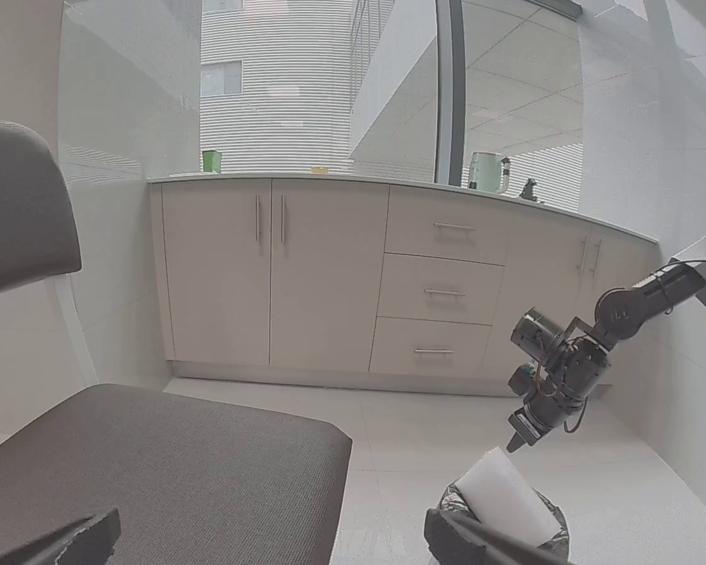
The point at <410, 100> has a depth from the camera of 1.5m.
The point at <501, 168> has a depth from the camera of 1.4m.
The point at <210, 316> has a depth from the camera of 1.1m.
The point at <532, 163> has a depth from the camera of 1.7m.
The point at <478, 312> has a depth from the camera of 1.2m.
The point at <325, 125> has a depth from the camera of 1.6m.
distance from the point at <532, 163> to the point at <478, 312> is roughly 1.0m
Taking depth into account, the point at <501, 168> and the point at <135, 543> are 1.7m apart.
